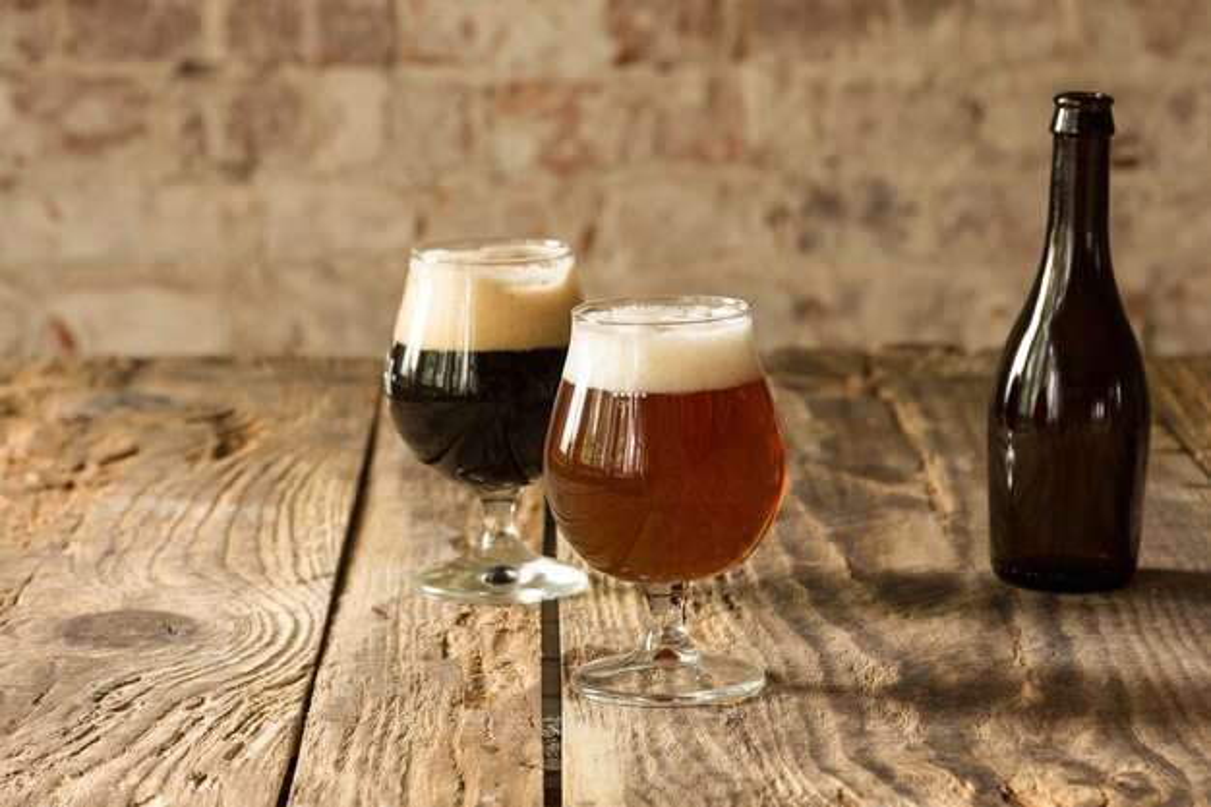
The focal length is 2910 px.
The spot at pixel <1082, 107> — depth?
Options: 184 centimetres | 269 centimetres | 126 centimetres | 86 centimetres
126 centimetres
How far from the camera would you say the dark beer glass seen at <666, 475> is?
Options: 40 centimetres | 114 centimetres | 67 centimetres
114 centimetres
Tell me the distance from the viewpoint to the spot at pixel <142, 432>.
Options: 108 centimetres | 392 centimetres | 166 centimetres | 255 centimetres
166 centimetres
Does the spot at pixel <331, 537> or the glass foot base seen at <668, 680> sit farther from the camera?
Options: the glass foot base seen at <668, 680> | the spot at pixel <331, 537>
the spot at pixel <331, 537>
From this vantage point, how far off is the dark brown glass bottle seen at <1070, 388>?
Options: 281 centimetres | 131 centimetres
131 centimetres
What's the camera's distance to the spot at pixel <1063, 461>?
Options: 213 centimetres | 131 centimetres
131 centimetres
